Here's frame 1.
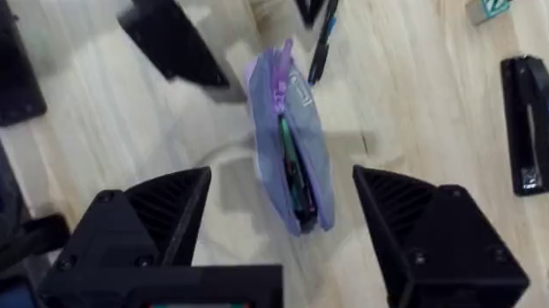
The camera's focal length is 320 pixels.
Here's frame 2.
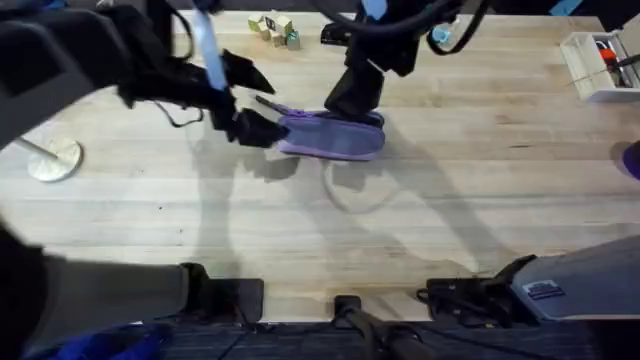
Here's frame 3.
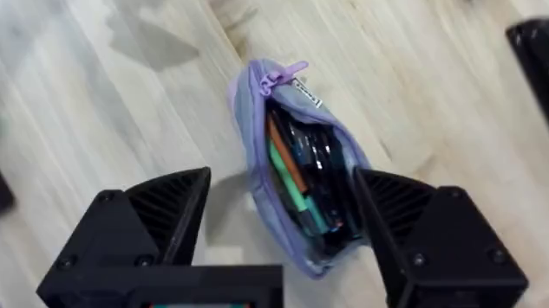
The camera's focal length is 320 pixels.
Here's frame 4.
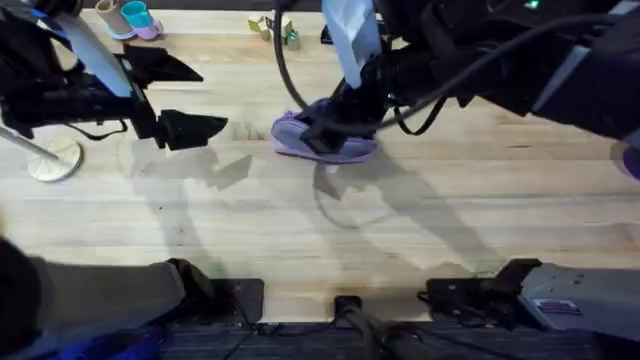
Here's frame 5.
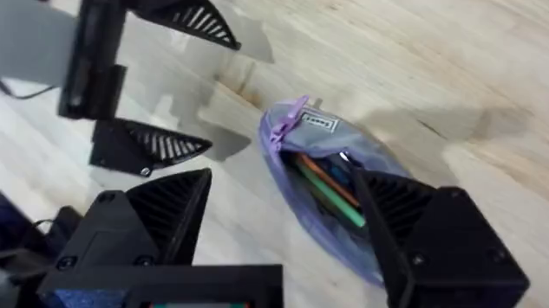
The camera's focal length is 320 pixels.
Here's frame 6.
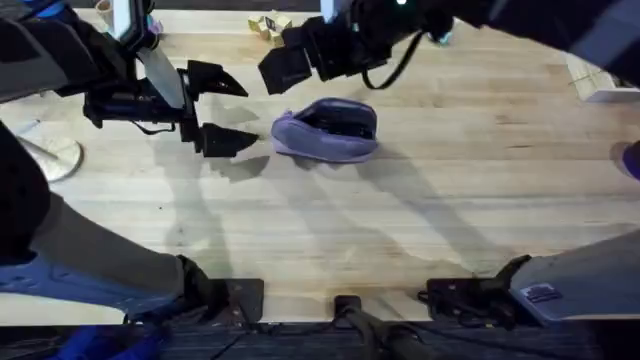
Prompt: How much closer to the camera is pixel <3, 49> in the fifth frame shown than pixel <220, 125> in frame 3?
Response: 153mm

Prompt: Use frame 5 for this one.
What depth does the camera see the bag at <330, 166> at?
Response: about 333mm

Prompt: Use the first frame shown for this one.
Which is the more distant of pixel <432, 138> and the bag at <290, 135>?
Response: pixel <432, 138>

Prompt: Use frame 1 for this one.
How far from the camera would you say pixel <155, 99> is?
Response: about 409mm

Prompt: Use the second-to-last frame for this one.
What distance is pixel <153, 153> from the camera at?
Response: about 291mm

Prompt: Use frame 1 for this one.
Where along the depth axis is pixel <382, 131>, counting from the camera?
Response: about 415mm

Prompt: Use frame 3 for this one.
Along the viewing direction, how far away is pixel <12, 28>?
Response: about 351mm

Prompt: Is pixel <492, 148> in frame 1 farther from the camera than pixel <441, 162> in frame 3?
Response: yes

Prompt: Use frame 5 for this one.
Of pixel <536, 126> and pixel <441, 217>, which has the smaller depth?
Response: pixel <441, 217>

